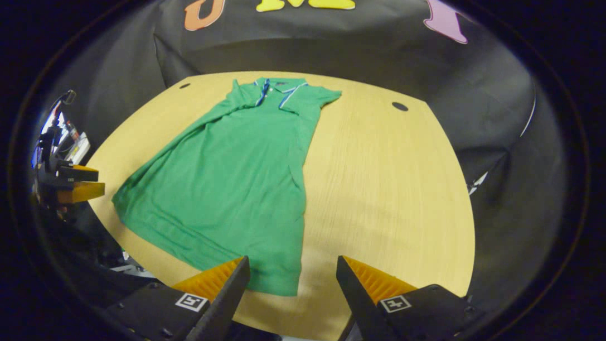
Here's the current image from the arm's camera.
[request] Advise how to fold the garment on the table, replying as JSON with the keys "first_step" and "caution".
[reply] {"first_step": "Smooth the fabric flat, then fold one side in towards the middle", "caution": "Grip the cloth gently so it doesn't stretch or bunch up"}
[request] Depth of the spot at pixel [311, 293] from the viewer? Tell me briefly.
[reply] 15.1 cm.
[request] Say the depth of the shirt located at [232, 185]. Tell me briefly.
[reply] Somewhere near 24.0 cm.
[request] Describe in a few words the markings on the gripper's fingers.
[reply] Black-and-white square tags
[request] Need depth of the spot at pixel [321, 292] from the camera. Tell me briefly.
[reply] 15.1 cm.
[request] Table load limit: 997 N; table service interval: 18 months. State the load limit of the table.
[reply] 997 N
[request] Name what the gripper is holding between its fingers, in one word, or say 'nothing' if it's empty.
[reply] Nothing
